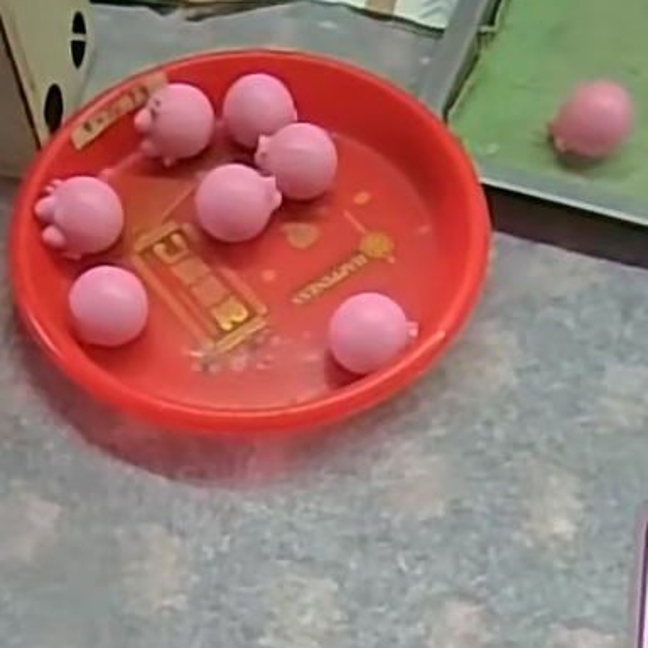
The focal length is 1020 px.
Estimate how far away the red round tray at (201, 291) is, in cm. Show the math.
Opposite edges: (8, 240), (490, 240)
Physical span ≈ 18.8 cm
Span in pixels = 490 − 8 = 482 px
Depth = focal length × physical span / span in pixels = 1020 × 18.8 / 482 = 39.8 cm
